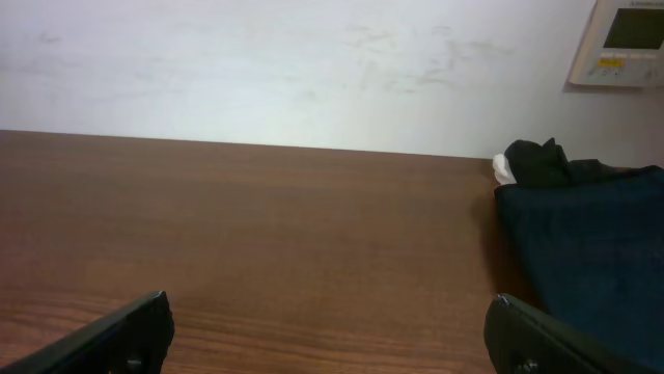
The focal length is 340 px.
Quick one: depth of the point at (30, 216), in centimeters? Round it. 42 cm
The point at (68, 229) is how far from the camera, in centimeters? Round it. 40 cm
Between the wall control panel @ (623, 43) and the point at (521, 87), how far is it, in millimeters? 142 mm
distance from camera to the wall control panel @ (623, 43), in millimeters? 499 mm
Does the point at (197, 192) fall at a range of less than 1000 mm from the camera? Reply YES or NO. YES
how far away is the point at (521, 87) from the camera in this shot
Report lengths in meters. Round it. 0.55 m
